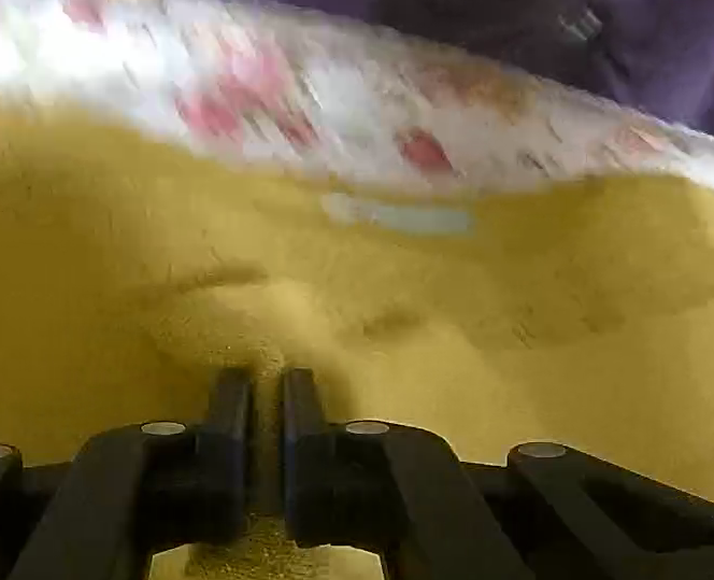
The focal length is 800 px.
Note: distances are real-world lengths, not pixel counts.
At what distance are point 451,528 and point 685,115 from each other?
1.174ft

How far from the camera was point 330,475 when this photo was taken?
4.08 inches

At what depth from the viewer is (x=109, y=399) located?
17.2 cm

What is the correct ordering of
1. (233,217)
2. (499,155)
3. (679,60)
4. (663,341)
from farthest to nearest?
(679,60) → (499,155) → (663,341) → (233,217)

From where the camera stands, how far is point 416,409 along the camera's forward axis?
0.19 meters

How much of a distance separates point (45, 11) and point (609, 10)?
0.810 ft

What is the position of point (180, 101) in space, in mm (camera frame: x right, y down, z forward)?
(-59, -63, 261)

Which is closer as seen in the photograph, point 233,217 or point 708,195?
point 233,217

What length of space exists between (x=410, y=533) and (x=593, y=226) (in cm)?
23.2

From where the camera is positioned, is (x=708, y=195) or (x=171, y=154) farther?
(x=708, y=195)

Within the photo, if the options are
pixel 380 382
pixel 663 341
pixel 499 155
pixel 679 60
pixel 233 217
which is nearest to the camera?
pixel 380 382

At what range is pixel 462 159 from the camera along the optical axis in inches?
12.02

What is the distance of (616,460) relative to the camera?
0.696 ft

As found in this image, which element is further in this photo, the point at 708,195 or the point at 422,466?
the point at 708,195

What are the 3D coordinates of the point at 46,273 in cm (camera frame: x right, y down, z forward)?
(-7.6, -0.3, 18.8)

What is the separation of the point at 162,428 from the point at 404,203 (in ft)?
0.56

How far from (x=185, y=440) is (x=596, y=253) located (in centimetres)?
21.1

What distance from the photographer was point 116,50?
0.865 feet

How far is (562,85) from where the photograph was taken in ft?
1.17

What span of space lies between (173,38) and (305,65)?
0.167ft

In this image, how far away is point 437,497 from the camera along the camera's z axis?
0.09 meters

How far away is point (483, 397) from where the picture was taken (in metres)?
0.21

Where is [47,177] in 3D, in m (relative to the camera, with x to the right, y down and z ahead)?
(-0.085, -0.030, 0.209)
